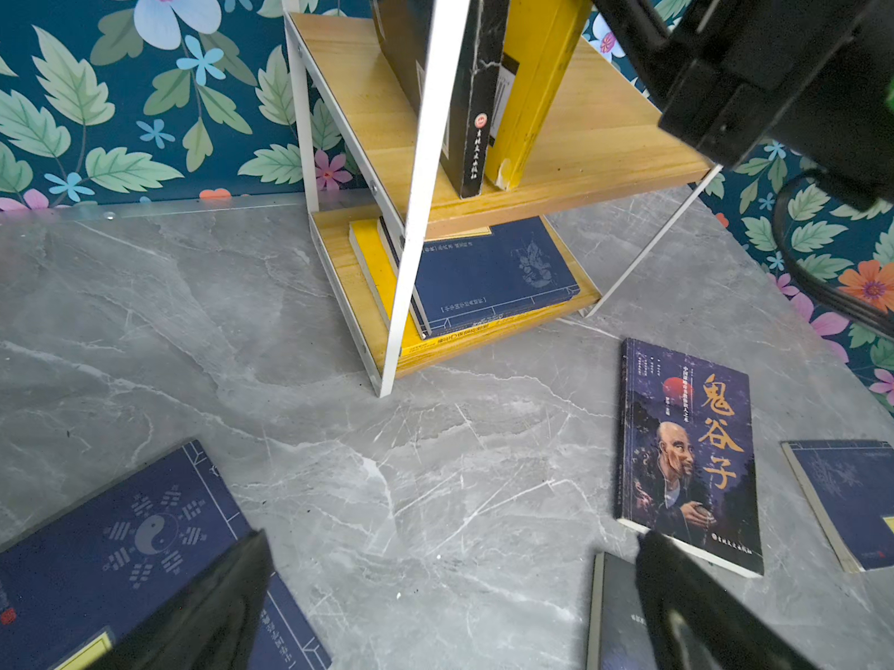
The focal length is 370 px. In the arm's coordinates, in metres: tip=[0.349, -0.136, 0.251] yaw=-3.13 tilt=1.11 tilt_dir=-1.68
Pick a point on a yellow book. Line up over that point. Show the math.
Yellow book: at (546, 24)
Going straight down, the gripper lands at: (375, 605)
Error right in the image ≈ 0.027 m
Error up in the image ≈ 0.179 m
Image right, in the arm's axes = (cos(yaw), sin(yaw)) = (cos(-3.13), sin(-3.13)) = (-1.000, -0.012)
Image up, in the arm's axes = (-sin(yaw), cos(yaw)) = (0.012, -1.000)
Move = error right × image right + error up × image up = 0.027 × (-1.000, -0.012) + 0.179 × (0.012, -1.000) = (-0.025, -0.179) m
New position = tip + move = (0.349, -0.136) + (-0.025, -0.179) = (0.324, -0.315) m
Length of the move = √((-0.025)² + (-0.179)²) = 0.181 m
Already lined up (within 0.02 m)? 0.181 ≥ 0.02, so no
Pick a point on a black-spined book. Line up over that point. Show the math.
Black-spined book: at (687, 464)
Going straight down, the gripper lands at: (375, 605)
Error right in the image ≈ 0.309 m
Error up in the image ≈ 0.116 m
Image right, in the arm's axes = (cos(yaw), sin(yaw)) = (cos(-3.13), sin(-3.13)) = (-1.000, -0.012)
Image up, in the arm's axes = (-sin(yaw), cos(yaw)) = (0.012, -1.000)
Move = error right × image right + error up × image up = 0.309 × (-1.000, -0.012) + 0.116 × (0.012, -1.000) = (-0.308, -0.120) m
New position = tip + move = (0.349, -0.136) + (-0.308, -0.120) = (0.041, -0.256) m
Length of the move = √((-0.308)² + (-0.120)²) = 0.331 m
Already lined up (within 0.02 m)? 0.331 ≥ 0.02, so no
